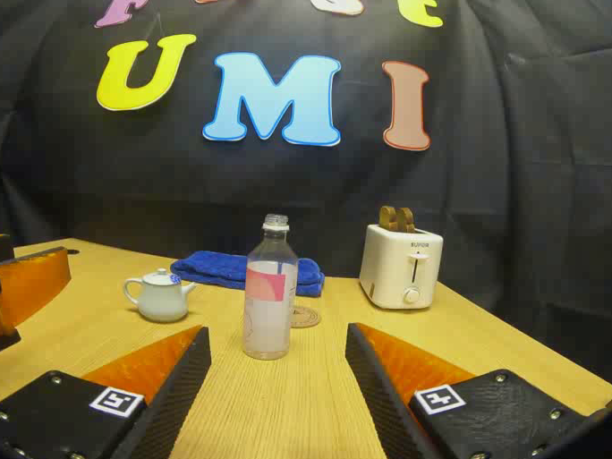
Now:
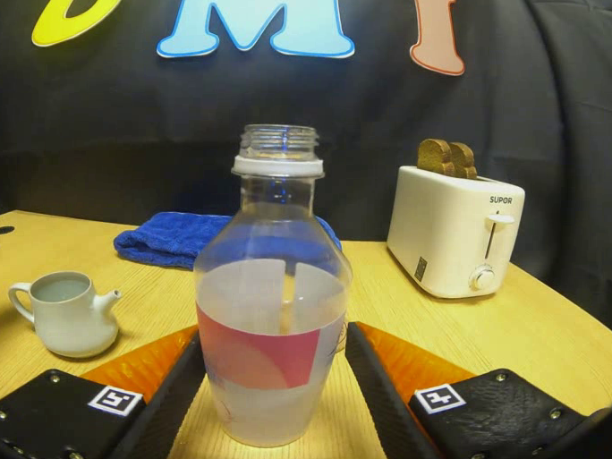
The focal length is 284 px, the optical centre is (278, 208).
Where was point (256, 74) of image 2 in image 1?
[271, 156]
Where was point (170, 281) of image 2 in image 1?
[210, 292]
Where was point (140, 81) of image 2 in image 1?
[187, 154]
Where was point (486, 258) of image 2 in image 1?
[412, 282]
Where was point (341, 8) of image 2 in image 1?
[333, 102]
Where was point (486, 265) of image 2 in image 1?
[412, 286]
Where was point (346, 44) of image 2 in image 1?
[335, 134]
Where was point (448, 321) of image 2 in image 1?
[386, 321]
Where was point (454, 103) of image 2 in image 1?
[420, 171]
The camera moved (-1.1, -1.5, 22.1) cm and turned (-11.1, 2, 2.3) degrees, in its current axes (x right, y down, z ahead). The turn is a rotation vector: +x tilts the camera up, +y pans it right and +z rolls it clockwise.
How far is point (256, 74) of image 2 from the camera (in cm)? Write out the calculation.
In image 1: (271, 156)
Lens distortion: too large to triangulate
Depth ~ 43.0 cm
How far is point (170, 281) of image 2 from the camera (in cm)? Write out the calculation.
In image 1: (210, 292)
Lens distortion: too large to triangulate
Depth ~ 32.6 cm
